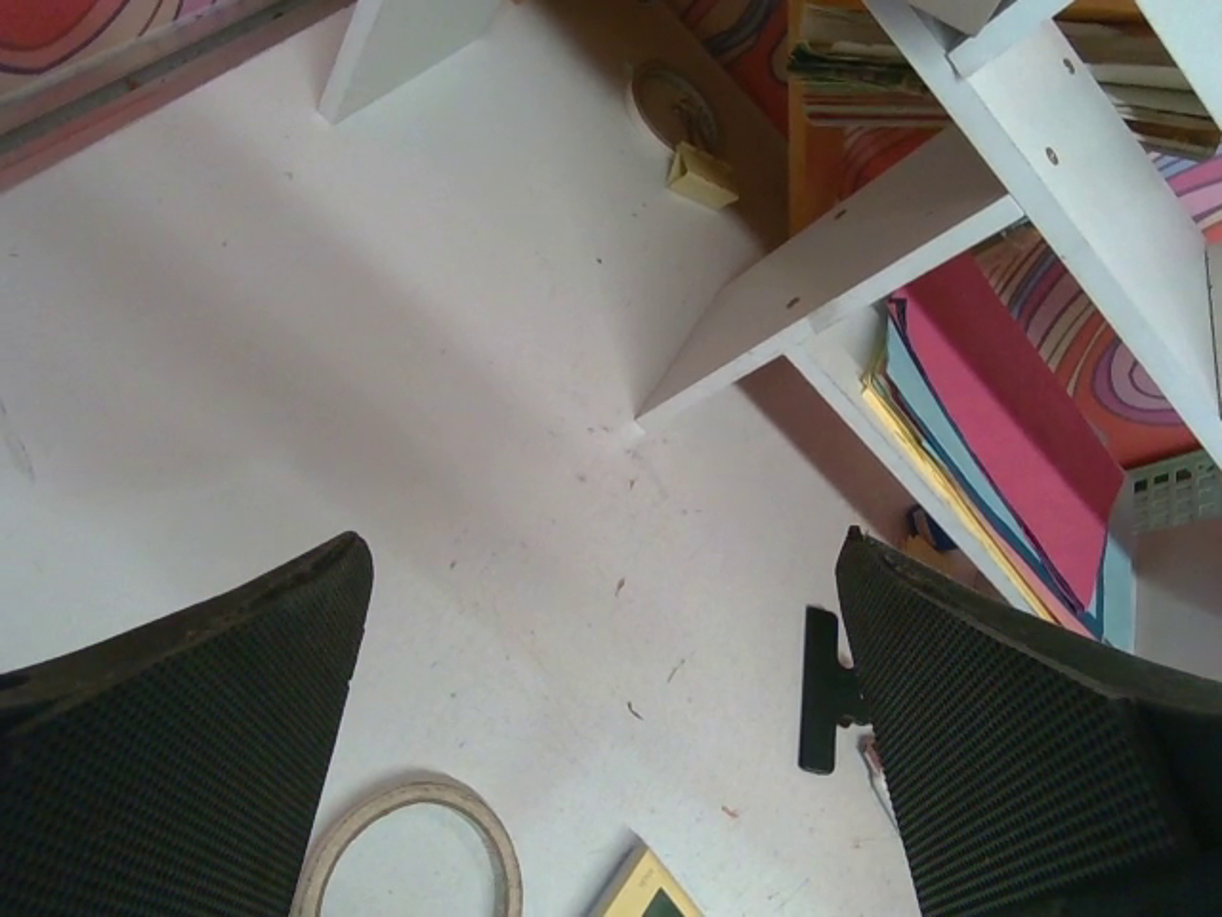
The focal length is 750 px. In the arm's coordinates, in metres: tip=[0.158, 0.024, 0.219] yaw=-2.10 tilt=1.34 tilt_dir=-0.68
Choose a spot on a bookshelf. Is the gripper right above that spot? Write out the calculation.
Bookshelf: pixel (1020, 157)
Spot straight below the gripper: (318, 673)
Offset right in the picture ≈ 0.156 m
Offset up in the picture ≈ 0.165 m
Picture right, in the arm's axes = (cos(yaw), sin(yaw)) = (cos(-2.10), sin(-2.10)) = (-0.505, -0.863)
Picture up, in the arm's axes = (-sin(yaw), cos(yaw)) = (0.863, -0.505)
Move = offset right × picture right + offset up × picture up = 0.156 × (-0.505, -0.863) + 0.165 × (0.863, -0.505) = (0.064, -0.218) m
Goal = tip + move = (0.158, 0.024) + (0.064, -0.218) = (0.222, -0.194) m
Distance to move = √(0.064² + (-0.218)²) = 0.227 m
Lined up (within 0.02 m)? 0.227 ≥ 0.02, so no
